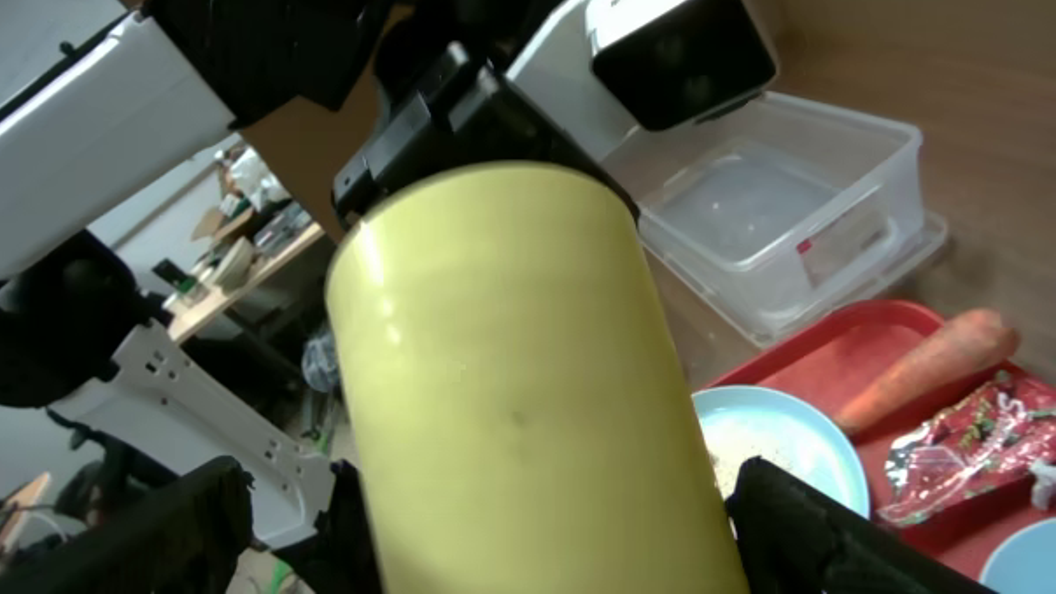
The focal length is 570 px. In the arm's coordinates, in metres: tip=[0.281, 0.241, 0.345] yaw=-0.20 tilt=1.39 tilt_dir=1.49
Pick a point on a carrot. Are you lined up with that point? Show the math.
Carrot: pixel (925, 365)
Where the gripper would land if lowered vertically: (489, 485)
Error right in the picture: about 0.145 m
Error up in the picture: about 0.215 m
Picture right, in the arm's axes = (cos(yaw), sin(yaw)) = (cos(-0.20), sin(-0.20)) = (0.980, -0.199)
Picture up, in the arm's axes = (-sin(yaw), cos(yaw)) = (0.199, 0.980)
Move = error right * picture right + error up * picture up = 0.145 * (0.980, -0.199) + 0.215 * (0.199, 0.980) = (0.185, 0.182) m
Goal = tip + move = (0.281, 0.241) + (0.185, 0.182) = (0.466, 0.423) m
Length of the move = sqrt(0.185^2 + 0.182^2) = 0.260 m
Lined up (within 0.02 m)? 0.260 >= 0.02, so no
